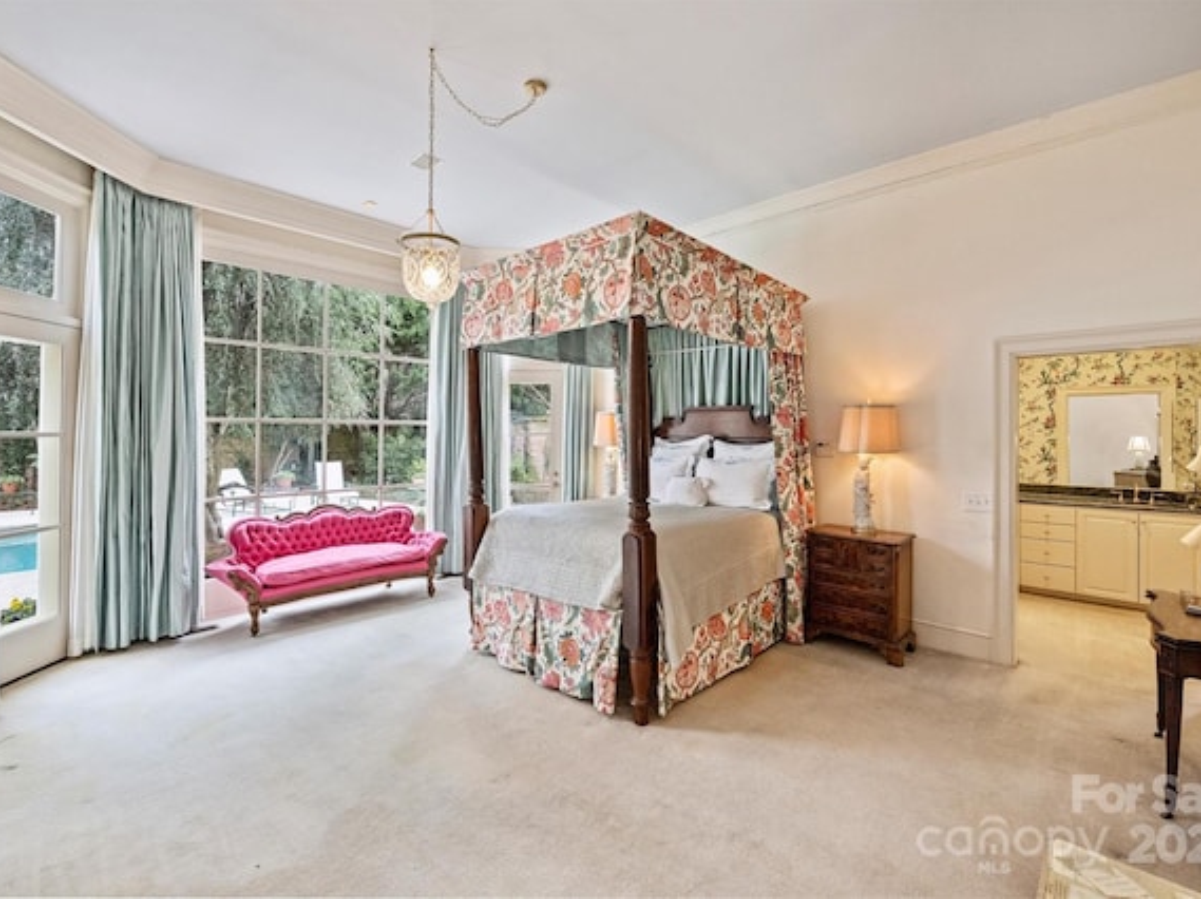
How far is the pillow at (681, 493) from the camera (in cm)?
430.5
